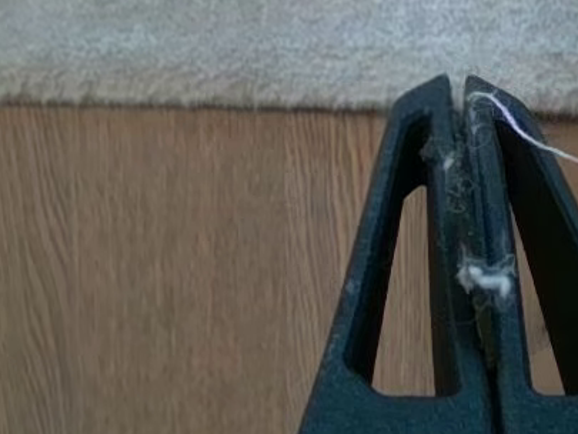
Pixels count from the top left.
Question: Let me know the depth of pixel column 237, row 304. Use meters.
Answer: 0.562 meters

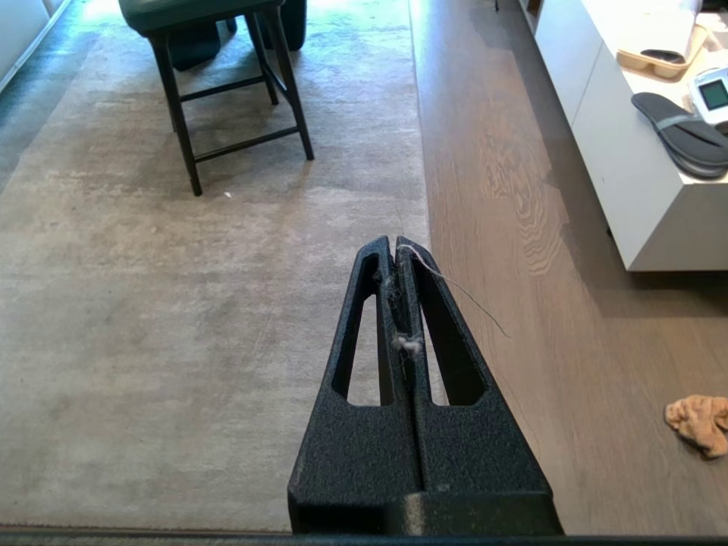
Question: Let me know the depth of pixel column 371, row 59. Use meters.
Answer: 2.093 meters

